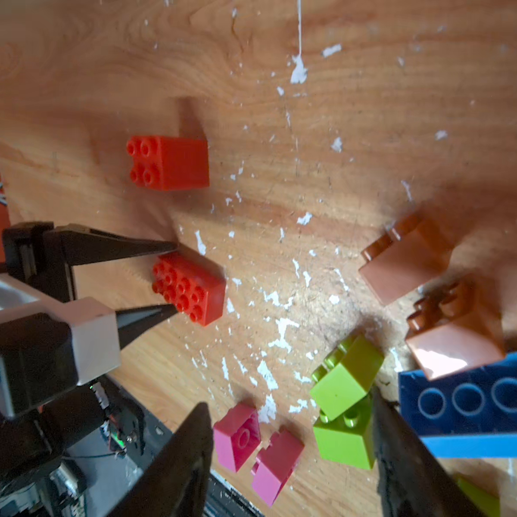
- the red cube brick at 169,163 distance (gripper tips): 160 mm
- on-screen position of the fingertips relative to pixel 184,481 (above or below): above
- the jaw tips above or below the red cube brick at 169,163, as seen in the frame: below
